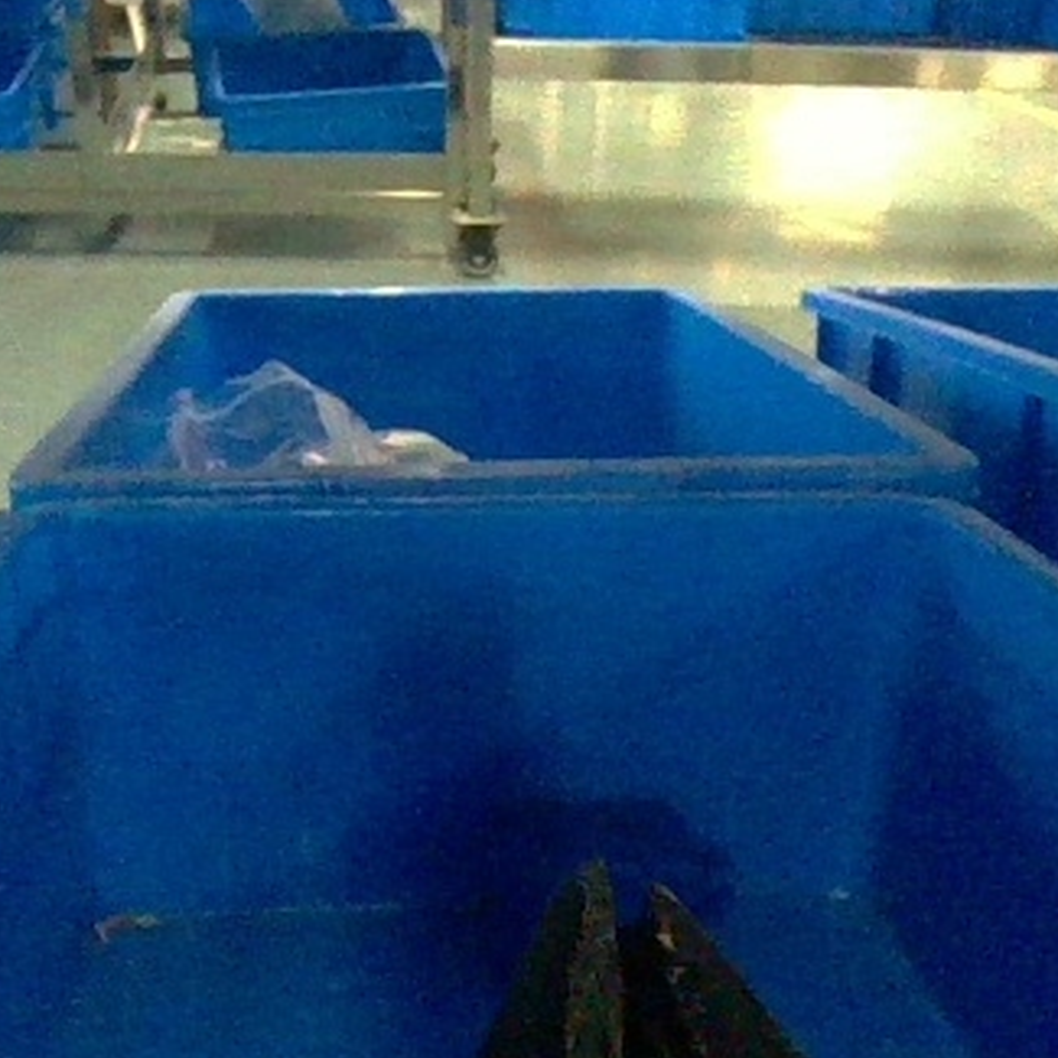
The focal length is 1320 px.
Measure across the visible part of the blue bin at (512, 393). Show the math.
Actual size ≈ 34.2 cm
Endpoints: (85, 398), (853, 390)
Size in pixels = √((853 − 85)² + (398 − 390)²) = 768 px
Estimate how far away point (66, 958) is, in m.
0.44
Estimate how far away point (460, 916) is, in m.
0.49
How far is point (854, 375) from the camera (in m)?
0.85
